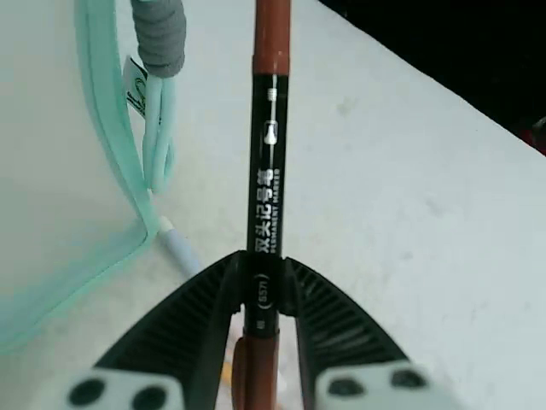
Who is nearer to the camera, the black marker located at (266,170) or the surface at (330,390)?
the surface at (330,390)

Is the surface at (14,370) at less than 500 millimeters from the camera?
yes

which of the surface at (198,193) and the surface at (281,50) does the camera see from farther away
the surface at (198,193)

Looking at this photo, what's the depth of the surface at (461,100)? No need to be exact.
411 millimeters

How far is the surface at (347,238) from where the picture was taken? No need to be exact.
307 millimeters

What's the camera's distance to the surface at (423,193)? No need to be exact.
344 millimeters

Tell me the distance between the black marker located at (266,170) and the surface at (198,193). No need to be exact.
185 millimeters

